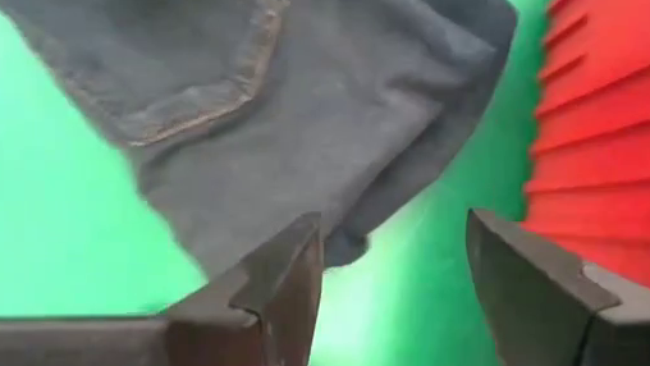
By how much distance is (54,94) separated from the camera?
298 millimetres

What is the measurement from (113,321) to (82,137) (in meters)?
0.31

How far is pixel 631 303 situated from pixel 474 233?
0.04 m

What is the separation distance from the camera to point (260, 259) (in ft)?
0.25

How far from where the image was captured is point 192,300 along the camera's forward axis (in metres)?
0.06

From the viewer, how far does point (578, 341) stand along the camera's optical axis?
60mm

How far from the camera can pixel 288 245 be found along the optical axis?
8.1 centimetres

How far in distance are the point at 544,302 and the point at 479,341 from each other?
0.28 meters

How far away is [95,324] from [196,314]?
0.02 meters

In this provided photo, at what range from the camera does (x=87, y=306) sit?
29.0cm

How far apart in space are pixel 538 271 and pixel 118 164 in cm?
29.6

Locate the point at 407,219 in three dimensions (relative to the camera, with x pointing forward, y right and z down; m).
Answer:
(0.323, 0.065, 0.028)

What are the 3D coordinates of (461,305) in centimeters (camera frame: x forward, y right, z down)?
(32.2, 10.7, 9.6)

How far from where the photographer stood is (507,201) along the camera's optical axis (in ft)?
1.06

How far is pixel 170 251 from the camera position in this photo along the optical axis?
0.974 feet

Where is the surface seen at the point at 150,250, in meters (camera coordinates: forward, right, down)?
(0.297, -0.120, 0.046)

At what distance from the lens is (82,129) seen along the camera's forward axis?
30.1cm

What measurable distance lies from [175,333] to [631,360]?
0.175 ft
